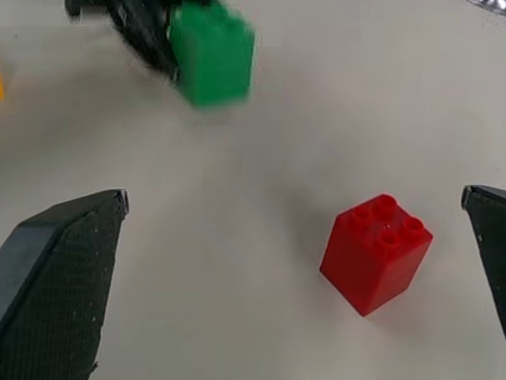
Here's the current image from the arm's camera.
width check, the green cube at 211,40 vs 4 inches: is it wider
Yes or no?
no

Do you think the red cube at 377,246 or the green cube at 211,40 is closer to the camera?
red cube

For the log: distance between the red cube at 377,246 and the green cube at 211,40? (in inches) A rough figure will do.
5

